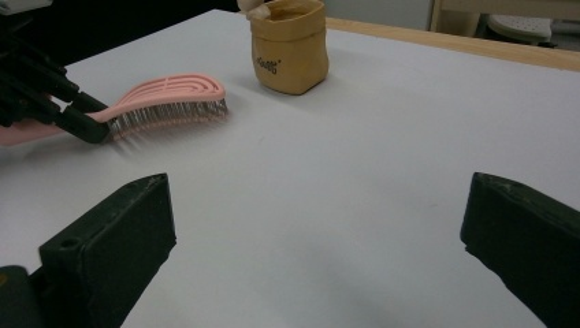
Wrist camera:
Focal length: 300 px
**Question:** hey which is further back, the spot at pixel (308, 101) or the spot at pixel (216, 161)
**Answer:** The spot at pixel (308, 101).

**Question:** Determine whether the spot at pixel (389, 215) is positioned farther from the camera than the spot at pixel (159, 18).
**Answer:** No.

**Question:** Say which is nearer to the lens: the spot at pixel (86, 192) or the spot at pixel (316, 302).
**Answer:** The spot at pixel (316, 302).

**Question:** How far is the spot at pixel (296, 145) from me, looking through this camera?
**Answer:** 0.255 m.

